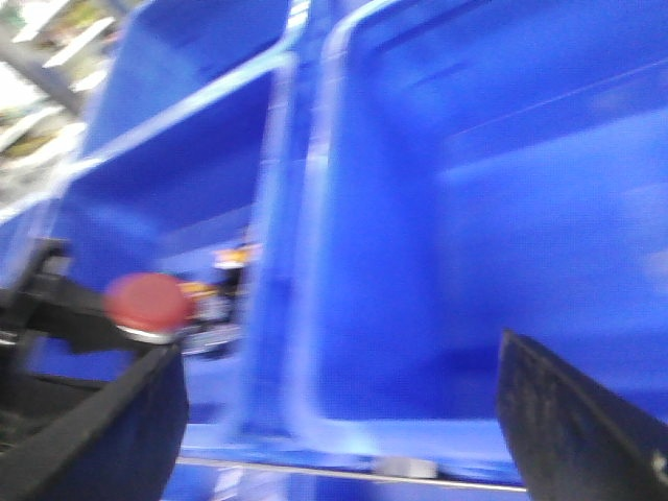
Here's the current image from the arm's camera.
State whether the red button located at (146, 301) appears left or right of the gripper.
left
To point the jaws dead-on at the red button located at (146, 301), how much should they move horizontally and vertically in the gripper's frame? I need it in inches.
left by 3.7, down by 1.8
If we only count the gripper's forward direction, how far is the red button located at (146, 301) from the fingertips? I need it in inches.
5.0
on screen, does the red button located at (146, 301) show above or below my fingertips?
above
